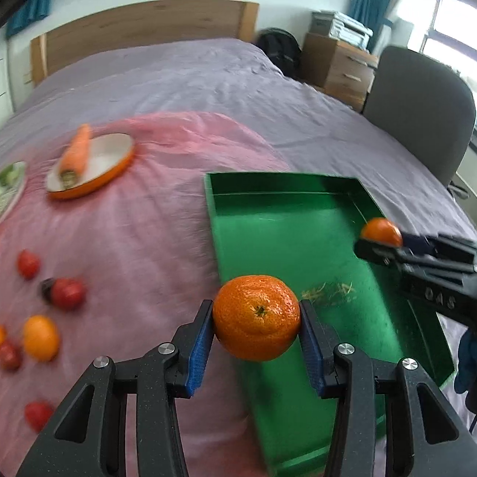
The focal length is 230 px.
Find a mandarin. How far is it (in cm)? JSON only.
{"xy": [257, 316], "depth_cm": 9.4}
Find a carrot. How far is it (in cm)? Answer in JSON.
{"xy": [76, 152], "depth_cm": 24.3}
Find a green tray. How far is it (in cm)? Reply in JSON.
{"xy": [290, 227], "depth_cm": 26.0}
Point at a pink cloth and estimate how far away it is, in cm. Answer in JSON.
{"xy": [135, 235], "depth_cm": 21.4}
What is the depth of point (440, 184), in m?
0.427
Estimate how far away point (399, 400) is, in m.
0.049
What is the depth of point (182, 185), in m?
0.265
